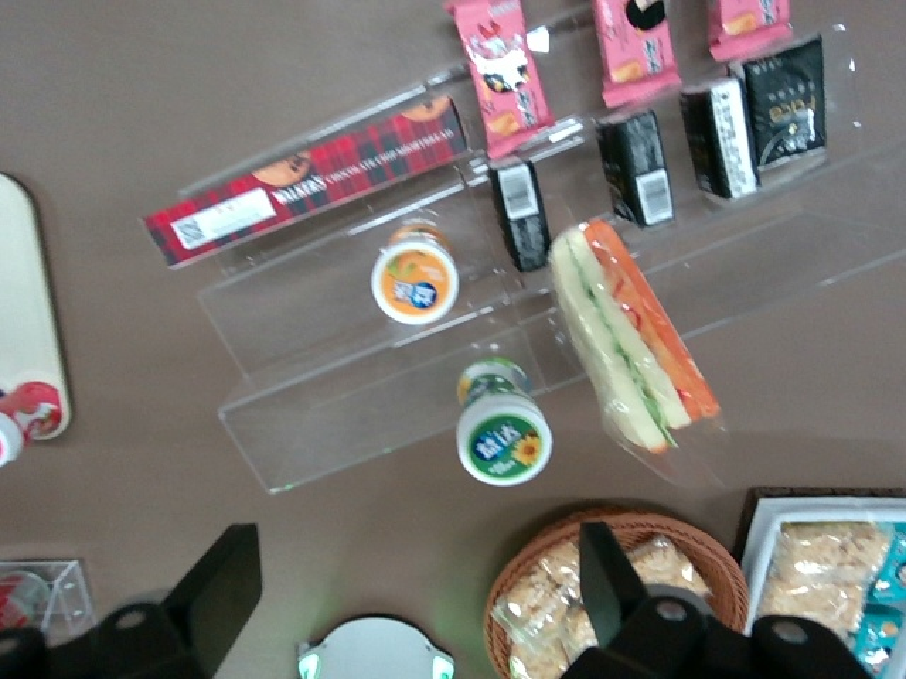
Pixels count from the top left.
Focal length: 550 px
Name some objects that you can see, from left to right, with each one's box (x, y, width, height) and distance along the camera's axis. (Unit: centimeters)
clear acrylic display stand: [0, 560, 96, 86], 63.7 cm
red white bottle: [0, 382, 62, 85], 51.4 cm
red plaid cookie box: [143, 98, 324, 169], 37.4 cm
pink snack package: [445, 0, 107, 160], 40.9 cm
brown wicker basket: [484, 508, 265, 171], 60.4 cm
black snack package: [490, 161, 61, 111], 35.9 cm
wrapped sandwich: [551, 221, 168, 233], 30.6 cm
pink snack package: [593, 0, 88, 108], 39.6 cm
black snack package: [597, 110, 77, 116], 35.1 cm
black snack package: [681, 78, 78, 121], 34.6 cm
black snack package: [730, 35, 97, 133], 36.0 cm

